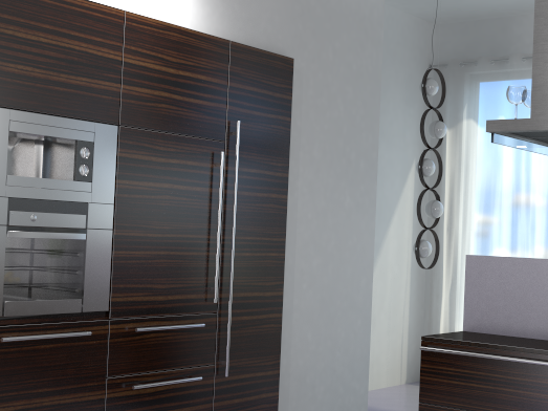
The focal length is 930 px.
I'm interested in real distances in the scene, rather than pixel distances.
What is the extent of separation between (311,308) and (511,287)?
1524 mm

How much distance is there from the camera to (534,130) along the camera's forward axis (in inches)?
206

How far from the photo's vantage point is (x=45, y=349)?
4.55m

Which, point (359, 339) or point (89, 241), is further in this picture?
point (359, 339)

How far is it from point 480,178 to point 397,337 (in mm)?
1672

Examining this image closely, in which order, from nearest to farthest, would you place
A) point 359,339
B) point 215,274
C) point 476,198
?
point 215,274
point 359,339
point 476,198

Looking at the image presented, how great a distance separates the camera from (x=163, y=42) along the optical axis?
5.10m

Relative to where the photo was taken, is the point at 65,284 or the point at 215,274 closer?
the point at 65,284

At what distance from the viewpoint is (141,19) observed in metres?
4.97

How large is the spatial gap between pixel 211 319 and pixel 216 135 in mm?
1062

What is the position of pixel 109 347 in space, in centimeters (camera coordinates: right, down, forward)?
(-84, 73, 484)

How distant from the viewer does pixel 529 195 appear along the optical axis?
831 cm

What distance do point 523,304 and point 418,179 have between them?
3843mm

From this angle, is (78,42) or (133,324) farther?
(133,324)

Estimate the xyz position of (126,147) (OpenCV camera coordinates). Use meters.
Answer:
(-0.77, -0.30, 4.91)

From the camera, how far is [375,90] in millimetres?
6778

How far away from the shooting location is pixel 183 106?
5217mm

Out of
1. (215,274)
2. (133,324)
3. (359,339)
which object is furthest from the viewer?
(359,339)

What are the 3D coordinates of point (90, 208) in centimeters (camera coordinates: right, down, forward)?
(-92, 1, 474)

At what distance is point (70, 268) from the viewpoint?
4650 millimetres

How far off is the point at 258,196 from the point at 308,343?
115 centimetres

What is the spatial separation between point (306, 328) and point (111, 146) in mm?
2056

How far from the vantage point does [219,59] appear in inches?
214
